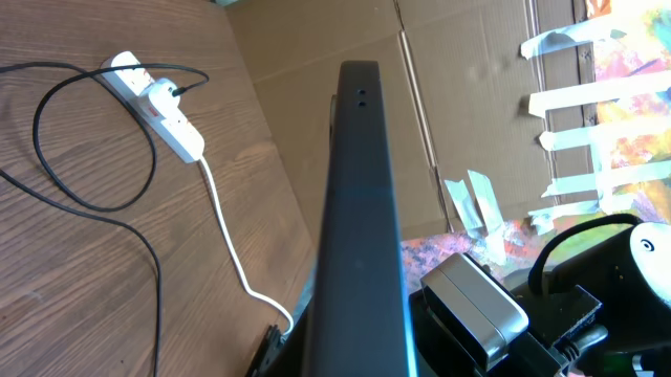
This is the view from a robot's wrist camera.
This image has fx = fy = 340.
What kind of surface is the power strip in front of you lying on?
It's lying on a brown surface with a wood-grain look.
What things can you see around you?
A power strip, cables, cardboard, pieces of tape, colourful patterned material and dark equipment.
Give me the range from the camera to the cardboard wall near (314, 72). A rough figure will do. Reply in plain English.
I'd estimate 0.95 m.
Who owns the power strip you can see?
I can't tell from the photo who owns it.
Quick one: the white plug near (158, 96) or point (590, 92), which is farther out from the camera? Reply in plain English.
I'd go with point (590, 92).
